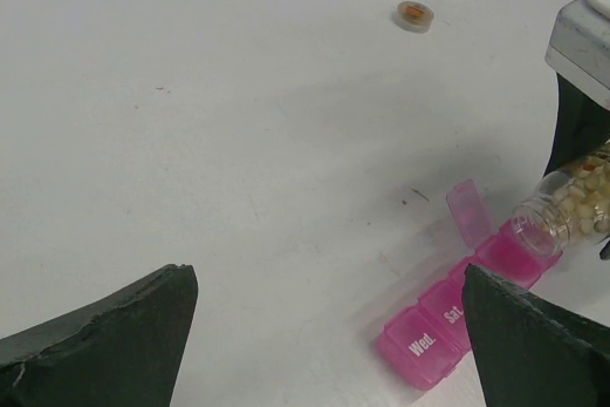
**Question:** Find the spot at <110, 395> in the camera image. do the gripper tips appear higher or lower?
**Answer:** The gripper tips are higher in the camera image.

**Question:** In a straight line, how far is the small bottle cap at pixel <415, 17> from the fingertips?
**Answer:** Looks like 406 millimetres.

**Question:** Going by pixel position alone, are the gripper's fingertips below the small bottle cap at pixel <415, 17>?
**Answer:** Yes.

